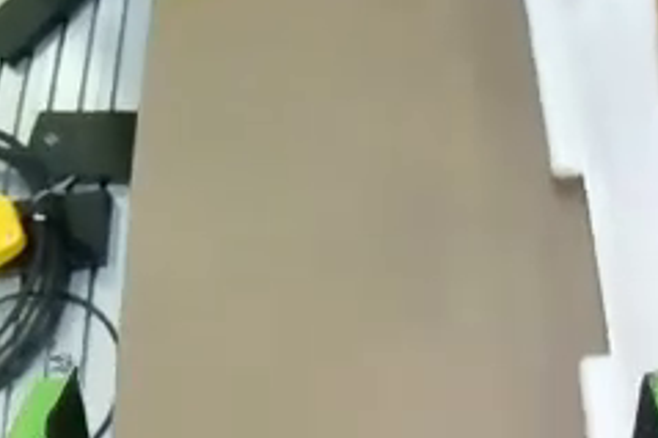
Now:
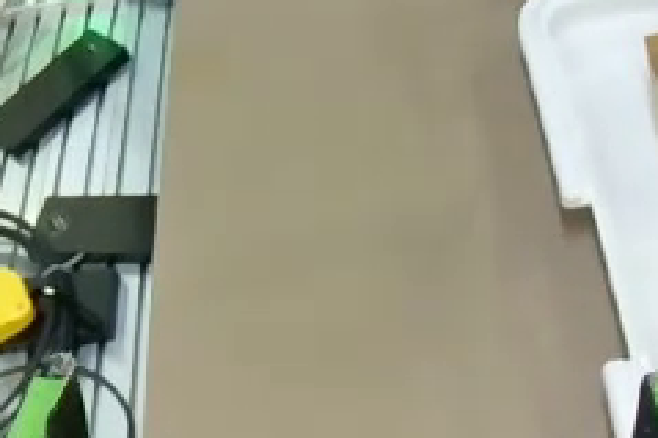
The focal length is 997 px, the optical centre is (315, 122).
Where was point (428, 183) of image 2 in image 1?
[415, 133]
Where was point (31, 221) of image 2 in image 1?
[24, 140]
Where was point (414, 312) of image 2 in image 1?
[392, 281]
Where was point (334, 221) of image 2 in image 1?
[315, 173]
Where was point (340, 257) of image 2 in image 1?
[319, 214]
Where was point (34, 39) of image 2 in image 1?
out of view
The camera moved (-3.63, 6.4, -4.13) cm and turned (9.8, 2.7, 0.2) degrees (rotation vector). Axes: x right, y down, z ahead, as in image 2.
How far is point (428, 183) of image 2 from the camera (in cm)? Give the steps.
Same point in image 1: (415, 133)
Lens distortion: small
Without the rotation = (415, 133) rotated by (-9.8, -2.7, -0.2) degrees = (369, 305)
Disparity in y = 305 − 183 = 122 px
Pixels from centre = 305 − 122 = 183 px
Depth = (focal length × move down − pixels from centre × move ahead) / disparity = (997 × 6.4 − 183 × (-4.13)) / 122 = (6380.8 − (-755.79)) / 122 = 7136.59 / 122 = 58.5 cm
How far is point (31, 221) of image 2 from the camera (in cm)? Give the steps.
Same point in image 1: (24, 140)
Lens distortion: too large to triangulate
Depth ≈ 82.6 cm
